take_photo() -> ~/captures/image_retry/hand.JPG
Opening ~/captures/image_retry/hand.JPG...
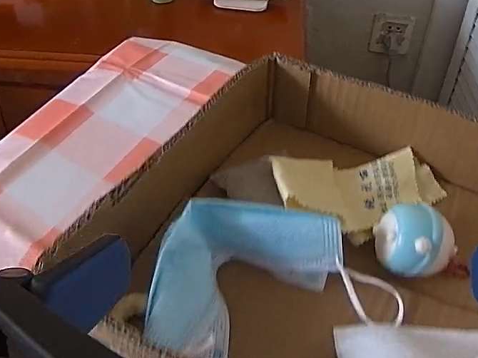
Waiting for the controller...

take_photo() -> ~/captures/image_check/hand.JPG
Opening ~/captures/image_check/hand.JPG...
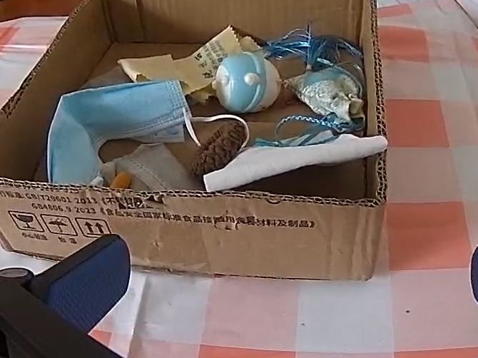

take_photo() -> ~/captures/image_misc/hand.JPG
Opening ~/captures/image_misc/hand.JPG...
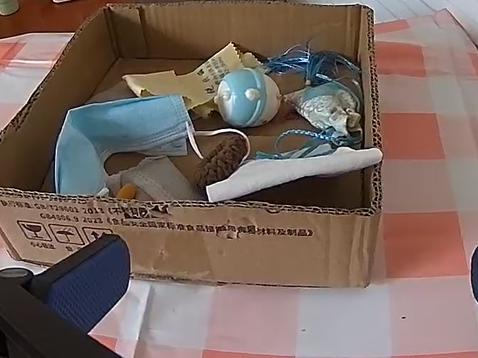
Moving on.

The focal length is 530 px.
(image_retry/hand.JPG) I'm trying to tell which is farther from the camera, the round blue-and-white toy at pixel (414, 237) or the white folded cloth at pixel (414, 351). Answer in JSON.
{"result": "round blue-and-white toy"}
